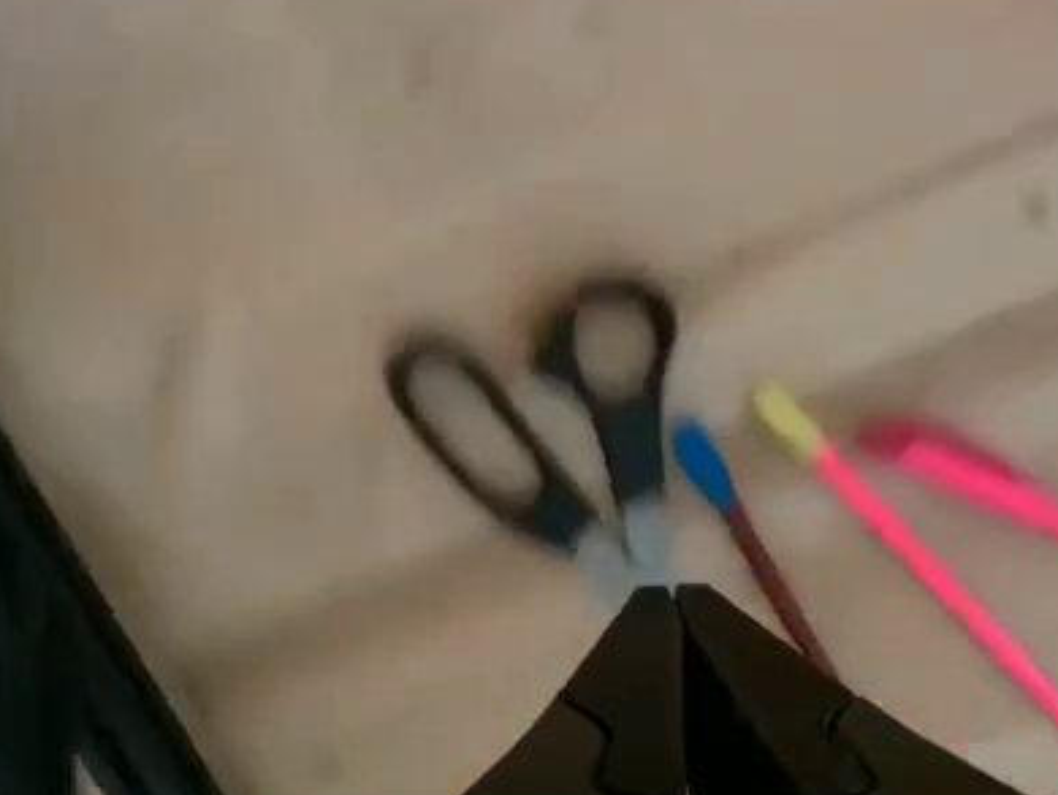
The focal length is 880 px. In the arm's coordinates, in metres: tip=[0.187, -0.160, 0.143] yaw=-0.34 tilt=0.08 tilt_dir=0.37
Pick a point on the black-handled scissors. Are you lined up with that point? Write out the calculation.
Black-handled scissors: pixel (633, 451)
Going straight down, the gripper lands at: (589, 376)
Gap right in the picture ≈ 0.012 m
Gap up in the picture ≈ -0.022 m
Picture right, in the arm's axes = (cos(yaw), sin(yaw)) = (cos(-0.34), sin(-0.34)) = (0.943, -0.333)
Picture up, in the arm's axes = (-sin(yaw), cos(yaw)) = (0.333, 0.943)
Move = gap right · picture right + gap up · picture up = 0.012 · (0.943, -0.333) + (-0.022) · (0.333, 0.943) = (0.004, -0.025) m
Target = tip + move = (0.187, -0.160) + (0.004, -0.025) = (0.191, -0.185) m
Length of the move = √(0.004² + (-0.025)²) = 0.025 m
Lined up (within 0.02 m)? 0.025 ≥ 0.02, so no
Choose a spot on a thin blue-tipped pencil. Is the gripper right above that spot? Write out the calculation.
Thin blue-tipped pencil: pixel (736, 522)
Going straight down, the gripper lands at: (589, 376)
Gap right in the picture ≈ 0.044 m
Gap up in the picture ≈ -0.045 m
Picture right, in the arm's axes = (cos(yaw), sin(yaw)) = (cos(-0.34), sin(-0.34)) = (0.943, -0.333)
Picture up, in the arm's axes = (-sin(yaw), cos(yaw)) = (0.333, 0.943)
Move = gap right · picture right + gap up · picture up = 0.044 · (0.943, -0.333) + (-0.045) · (0.333, 0.943) = (0.027, -0.057) m
Target = tip + move = (0.187, -0.160) + (0.027, -0.057) = (0.214, -0.217) m
Length of the move = √(0.027² + (-0.057)²) = 0.063 m
Lined up (within 0.02 m)? 0.063 ≥ 0.02, so no
